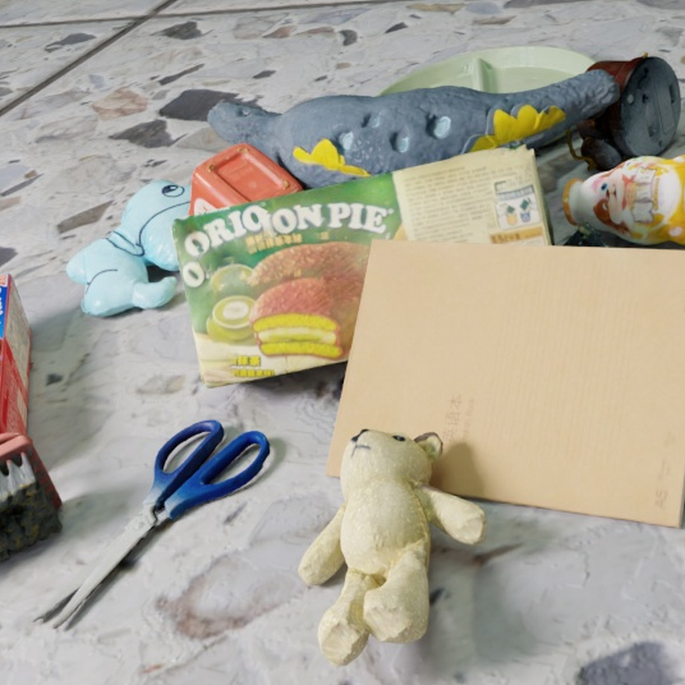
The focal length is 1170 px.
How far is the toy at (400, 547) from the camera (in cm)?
59.1
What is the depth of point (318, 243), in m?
0.74
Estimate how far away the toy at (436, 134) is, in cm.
92.0
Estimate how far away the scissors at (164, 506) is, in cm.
68.2
